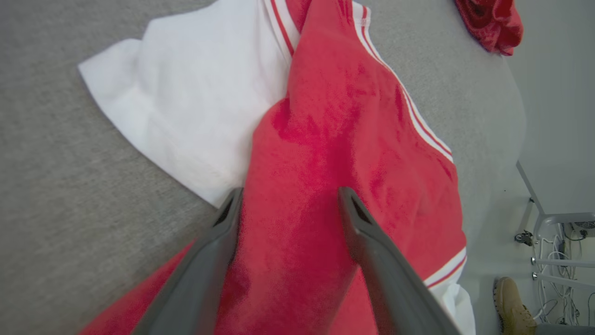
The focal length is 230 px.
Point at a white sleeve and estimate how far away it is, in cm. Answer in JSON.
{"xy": [185, 107], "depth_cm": 11.1}
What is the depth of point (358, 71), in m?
0.137
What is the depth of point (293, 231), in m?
0.106
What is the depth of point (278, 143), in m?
0.112
